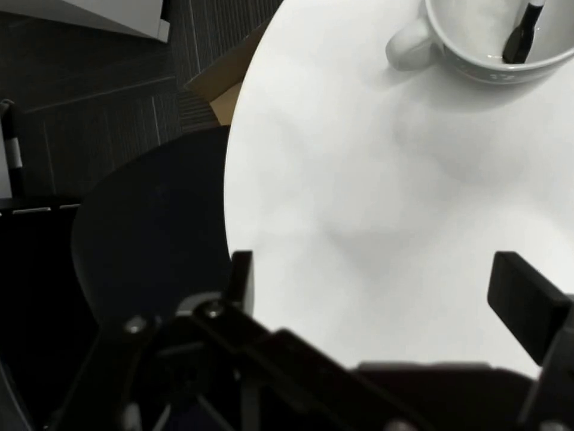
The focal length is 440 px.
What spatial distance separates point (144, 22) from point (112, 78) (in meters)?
0.256

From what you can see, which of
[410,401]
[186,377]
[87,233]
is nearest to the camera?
[410,401]

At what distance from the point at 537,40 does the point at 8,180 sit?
4.817 ft

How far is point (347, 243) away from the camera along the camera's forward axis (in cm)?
41.3

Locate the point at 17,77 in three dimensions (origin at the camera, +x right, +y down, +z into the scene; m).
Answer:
(-0.860, -0.440, 1.404)

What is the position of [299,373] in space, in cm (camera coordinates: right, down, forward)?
(0.2, 3.1, 8.5)

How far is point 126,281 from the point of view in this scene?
0.827 meters

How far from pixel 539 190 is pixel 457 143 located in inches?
2.93

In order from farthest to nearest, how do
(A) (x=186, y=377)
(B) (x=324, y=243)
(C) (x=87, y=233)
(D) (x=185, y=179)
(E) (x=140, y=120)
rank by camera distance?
1. (E) (x=140, y=120)
2. (C) (x=87, y=233)
3. (D) (x=185, y=179)
4. (B) (x=324, y=243)
5. (A) (x=186, y=377)

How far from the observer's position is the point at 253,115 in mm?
431

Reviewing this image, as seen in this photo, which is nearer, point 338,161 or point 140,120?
point 338,161

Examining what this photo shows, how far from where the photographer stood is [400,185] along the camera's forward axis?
0.391 meters

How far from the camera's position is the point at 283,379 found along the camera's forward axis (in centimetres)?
8.4

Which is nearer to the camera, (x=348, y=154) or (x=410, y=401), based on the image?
(x=410, y=401)

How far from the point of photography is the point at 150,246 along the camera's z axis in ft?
2.629

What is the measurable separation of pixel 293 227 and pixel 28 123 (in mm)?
1324

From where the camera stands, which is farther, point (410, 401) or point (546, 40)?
point (546, 40)

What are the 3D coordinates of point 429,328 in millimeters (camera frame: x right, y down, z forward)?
(128, 102, 395)

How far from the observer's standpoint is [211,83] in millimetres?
1000

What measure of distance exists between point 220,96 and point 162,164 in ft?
1.142

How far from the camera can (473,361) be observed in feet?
1.256

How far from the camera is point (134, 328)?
10.5cm

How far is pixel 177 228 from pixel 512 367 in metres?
0.569
